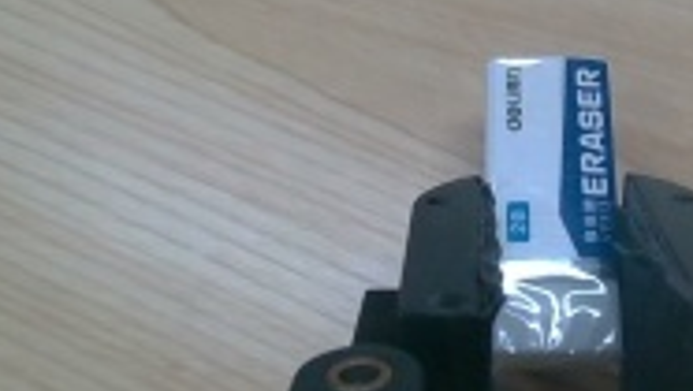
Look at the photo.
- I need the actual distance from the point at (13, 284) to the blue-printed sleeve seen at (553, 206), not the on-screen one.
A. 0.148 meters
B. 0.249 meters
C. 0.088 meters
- C
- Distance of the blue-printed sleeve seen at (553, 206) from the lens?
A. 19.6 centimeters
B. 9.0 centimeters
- B
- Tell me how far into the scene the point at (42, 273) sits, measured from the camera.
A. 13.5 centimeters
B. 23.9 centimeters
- A
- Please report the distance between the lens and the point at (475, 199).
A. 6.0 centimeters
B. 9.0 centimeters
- B
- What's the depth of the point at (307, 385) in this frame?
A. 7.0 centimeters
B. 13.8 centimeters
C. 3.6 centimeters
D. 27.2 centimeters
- A
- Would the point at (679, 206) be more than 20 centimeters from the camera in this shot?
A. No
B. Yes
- A
